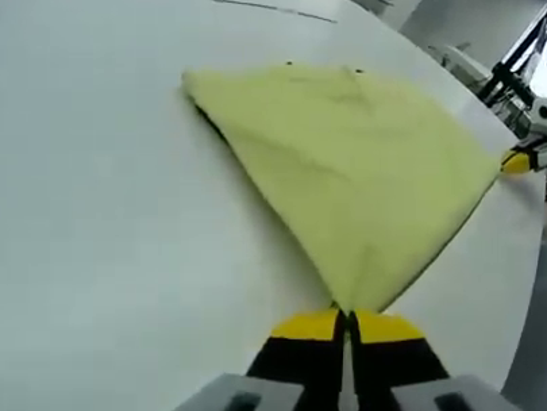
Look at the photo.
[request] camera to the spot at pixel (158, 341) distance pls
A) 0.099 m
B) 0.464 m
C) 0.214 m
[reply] A) 0.099 m
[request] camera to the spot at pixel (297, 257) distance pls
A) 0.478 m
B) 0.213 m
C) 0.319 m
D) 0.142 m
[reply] D) 0.142 m
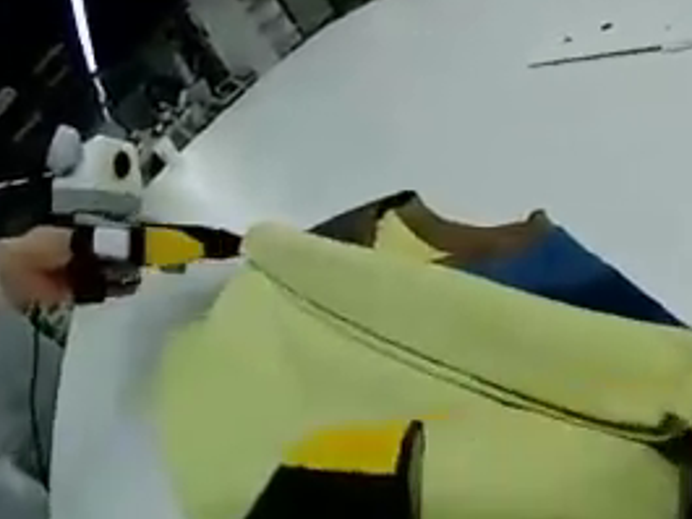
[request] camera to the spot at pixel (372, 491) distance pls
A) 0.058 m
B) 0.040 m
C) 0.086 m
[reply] C) 0.086 m
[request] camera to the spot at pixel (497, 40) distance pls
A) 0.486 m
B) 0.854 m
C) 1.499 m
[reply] A) 0.486 m
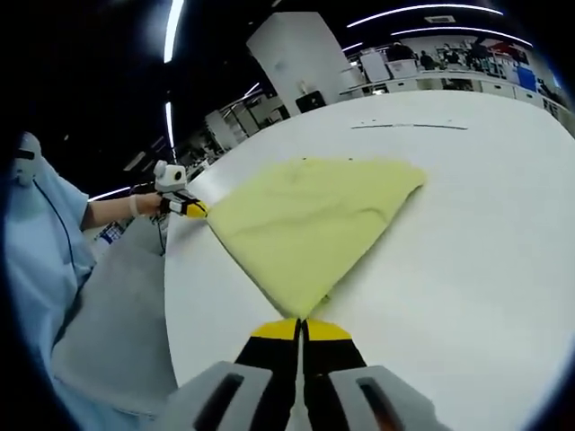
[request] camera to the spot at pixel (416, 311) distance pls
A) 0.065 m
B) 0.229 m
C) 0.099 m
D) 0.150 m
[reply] C) 0.099 m
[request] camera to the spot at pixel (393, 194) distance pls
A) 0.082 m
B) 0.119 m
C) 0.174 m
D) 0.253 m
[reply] C) 0.174 m
